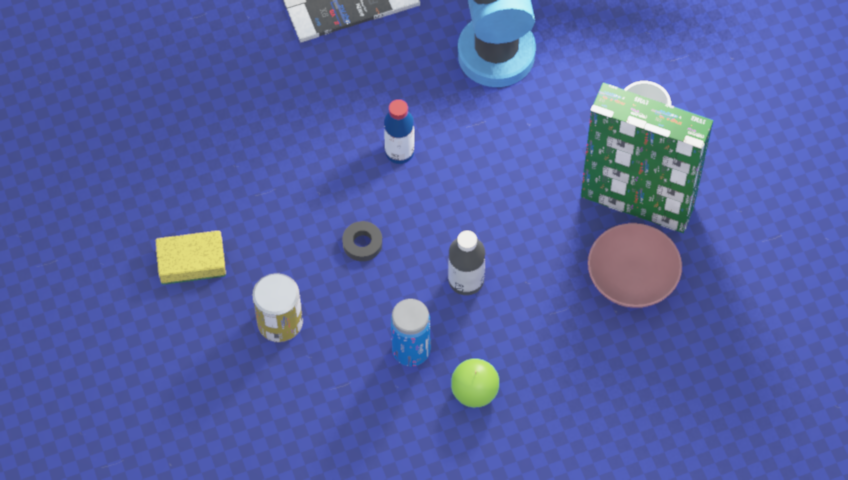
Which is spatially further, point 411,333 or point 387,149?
point 387,149

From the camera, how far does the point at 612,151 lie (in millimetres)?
3409

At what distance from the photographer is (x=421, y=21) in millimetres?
3748

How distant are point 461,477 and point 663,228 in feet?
1.85

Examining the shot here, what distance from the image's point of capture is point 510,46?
362.9 centimetres

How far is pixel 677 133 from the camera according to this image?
3.31 meters

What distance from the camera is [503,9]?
348.8 centimetres

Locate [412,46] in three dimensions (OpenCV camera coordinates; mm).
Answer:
(-20, -342, 3723)

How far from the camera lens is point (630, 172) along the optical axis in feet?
11.29

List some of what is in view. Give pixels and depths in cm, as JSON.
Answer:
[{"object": "can", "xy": [277, 307], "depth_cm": 336.1}, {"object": "box", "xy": [644, 157], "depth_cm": 338.6}]

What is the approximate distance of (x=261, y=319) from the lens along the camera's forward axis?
339.6 centimetres

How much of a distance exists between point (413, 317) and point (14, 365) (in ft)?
2.18

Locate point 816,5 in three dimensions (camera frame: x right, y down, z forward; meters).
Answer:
(0.700, -0.418, 3.759)

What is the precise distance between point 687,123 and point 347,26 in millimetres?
721

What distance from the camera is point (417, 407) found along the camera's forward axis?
11.147 feet

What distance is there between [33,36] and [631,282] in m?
1.15

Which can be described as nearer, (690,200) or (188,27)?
(690,200)
